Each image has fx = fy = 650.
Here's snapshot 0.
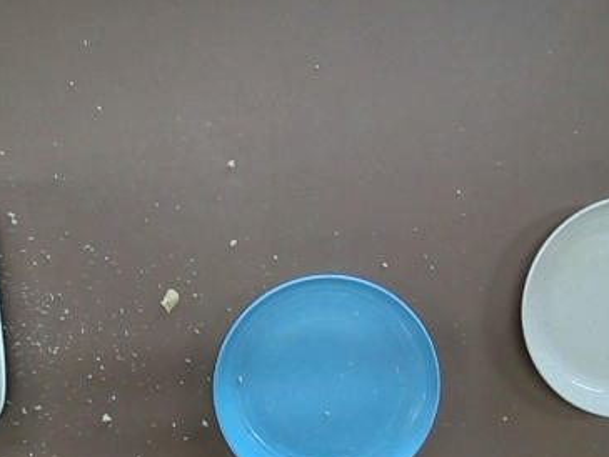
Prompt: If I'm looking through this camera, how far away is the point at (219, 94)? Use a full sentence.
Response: The picture puts the point at (219, 94) at a depth of 56.7 centimeters.

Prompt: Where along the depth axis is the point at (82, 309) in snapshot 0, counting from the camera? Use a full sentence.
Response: The estimated depth of the point at (82, 309) in snapshot 0 from the camera is 55.6 centimeters.

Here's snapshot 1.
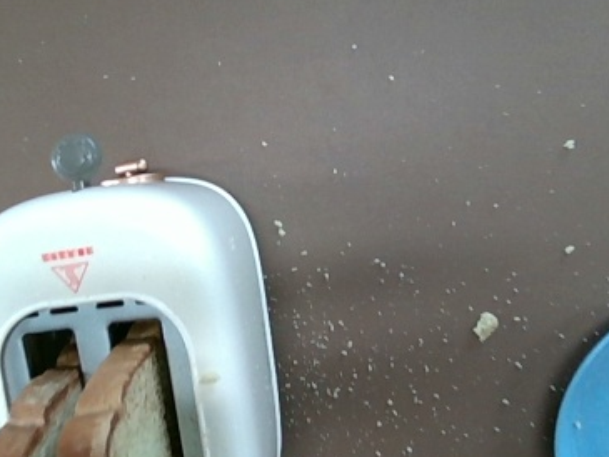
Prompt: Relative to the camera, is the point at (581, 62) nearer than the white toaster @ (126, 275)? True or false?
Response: False

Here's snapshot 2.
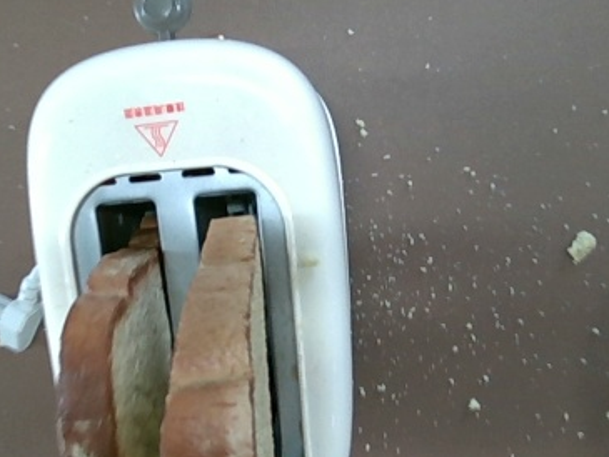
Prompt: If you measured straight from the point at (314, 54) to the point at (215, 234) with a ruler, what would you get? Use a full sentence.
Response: Measured point to point, the point at (314, 54) and the point at (215, 234) are 22.3 centimeters apart.

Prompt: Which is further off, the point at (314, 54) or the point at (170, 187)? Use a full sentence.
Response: As for the point at (314, 54) and the point at (170, 187), the farther away is the point at (314, 54).

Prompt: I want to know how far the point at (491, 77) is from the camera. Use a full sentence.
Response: The z-distance from the camera to the point at (491, 77) is 40.4 centimeters.

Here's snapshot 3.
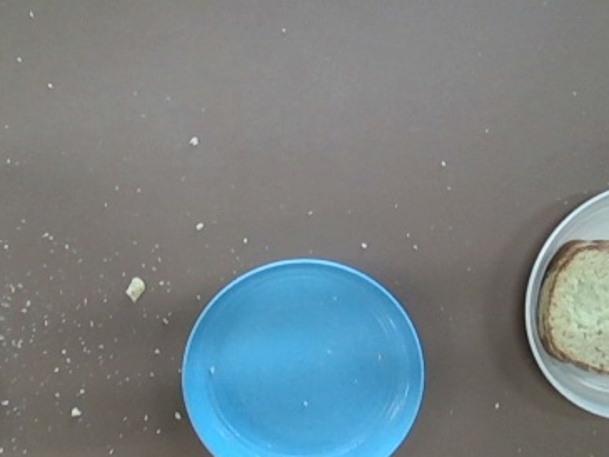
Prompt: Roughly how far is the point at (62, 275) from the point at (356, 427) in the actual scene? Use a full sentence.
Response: Measured point to point, the point at (62, 275) and the point at (356, 427) are 27.9 centimeters apart.

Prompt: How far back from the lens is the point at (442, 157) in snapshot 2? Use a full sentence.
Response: The point at (442, 157) in snapshot 2 has a depth from the camera of 41.1 centimeters.

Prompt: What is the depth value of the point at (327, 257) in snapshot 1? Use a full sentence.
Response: The camera is separated from the point at (327, 257) in snapshot 1 by 44.5 centimeters.

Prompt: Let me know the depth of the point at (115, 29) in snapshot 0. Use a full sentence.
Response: Seen from the camera, the point at (115, 29) in snapshot 0 lies at a depth of 55.8 centimeters.

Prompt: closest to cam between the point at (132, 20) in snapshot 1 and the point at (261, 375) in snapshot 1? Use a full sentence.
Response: For the point at (132, 20) in snapshot 1 versus the point at (261, 375) in snapshot 1, closer to the camera is the point at (261, 375) in snapshot 1.

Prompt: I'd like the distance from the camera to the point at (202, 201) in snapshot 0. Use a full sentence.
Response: The camera's distance to the point at (202, 201) in snapshot 0 comes out to 56.6 centimeters.

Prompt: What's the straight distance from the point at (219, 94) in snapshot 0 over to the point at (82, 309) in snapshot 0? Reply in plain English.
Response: Straight-line distance, the point at (219, 94) in snapshot 0 to the point at (82, 309) in snapshot 0: 22.4 centimeters.

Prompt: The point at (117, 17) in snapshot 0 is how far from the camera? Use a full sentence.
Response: The camera sees the point at (117, 17) in snapshot 0 at a depth of 55.8 centimeters.

